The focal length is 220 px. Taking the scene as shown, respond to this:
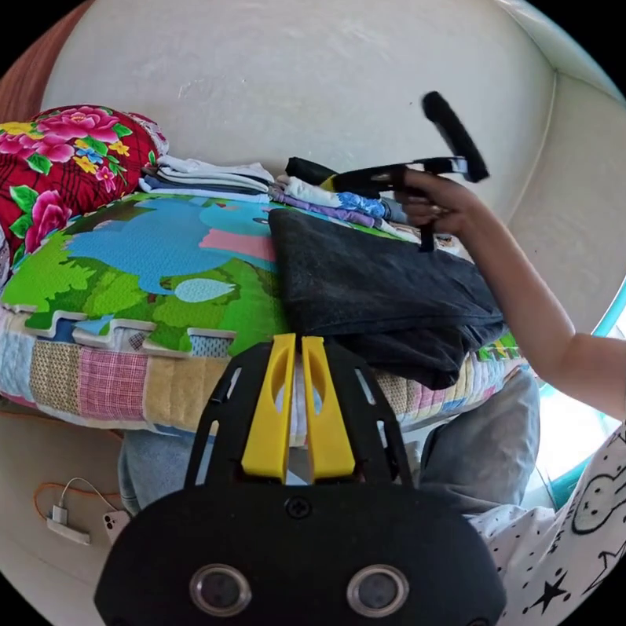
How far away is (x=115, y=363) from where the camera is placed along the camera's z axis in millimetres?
180

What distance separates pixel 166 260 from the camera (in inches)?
11.60

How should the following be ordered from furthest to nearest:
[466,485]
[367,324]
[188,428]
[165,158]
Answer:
[165,158] > [466,485] > [367,324] > [188,428]

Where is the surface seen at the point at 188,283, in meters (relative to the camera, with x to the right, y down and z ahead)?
(-0.167, -0.042, 0.270)

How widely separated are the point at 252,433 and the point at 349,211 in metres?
0.962

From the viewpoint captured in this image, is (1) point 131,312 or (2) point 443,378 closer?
(1) point 131,312

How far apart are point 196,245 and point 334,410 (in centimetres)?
38.7

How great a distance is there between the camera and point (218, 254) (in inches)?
13.83

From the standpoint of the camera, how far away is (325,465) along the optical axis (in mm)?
57

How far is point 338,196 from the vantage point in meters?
0.826

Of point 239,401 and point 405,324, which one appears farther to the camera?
point 405,324

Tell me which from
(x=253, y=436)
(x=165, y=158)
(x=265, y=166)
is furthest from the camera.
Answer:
(x=265, y=166)

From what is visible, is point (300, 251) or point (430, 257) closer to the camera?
point (300, 251)

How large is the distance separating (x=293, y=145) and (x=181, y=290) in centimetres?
114.6

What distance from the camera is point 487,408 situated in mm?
469

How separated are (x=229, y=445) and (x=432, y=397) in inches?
14.74

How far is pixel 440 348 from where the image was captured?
29.2 cm

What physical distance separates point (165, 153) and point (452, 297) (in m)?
1.292

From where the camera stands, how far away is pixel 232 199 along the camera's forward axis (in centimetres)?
69.5

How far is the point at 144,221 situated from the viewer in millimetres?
378

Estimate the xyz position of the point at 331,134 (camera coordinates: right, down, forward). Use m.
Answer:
(0.112, -0.983, 0.999)

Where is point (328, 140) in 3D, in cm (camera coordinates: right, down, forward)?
(9.5, -95.6, 101.7)

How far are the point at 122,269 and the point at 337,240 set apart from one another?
0.405 meters
